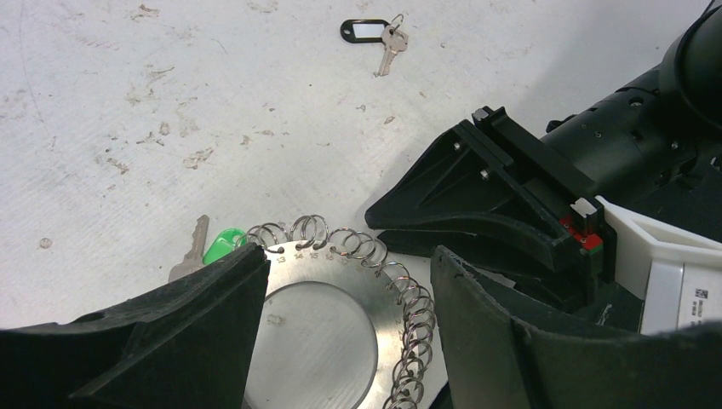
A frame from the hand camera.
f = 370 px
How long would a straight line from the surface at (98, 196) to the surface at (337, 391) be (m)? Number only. 0.195
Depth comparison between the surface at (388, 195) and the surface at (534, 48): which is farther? surface at (534, 48)
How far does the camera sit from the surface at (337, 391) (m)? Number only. 0.225
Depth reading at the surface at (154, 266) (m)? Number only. 0.226
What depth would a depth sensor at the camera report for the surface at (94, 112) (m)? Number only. 0.250
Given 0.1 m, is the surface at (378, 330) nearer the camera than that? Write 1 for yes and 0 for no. 0
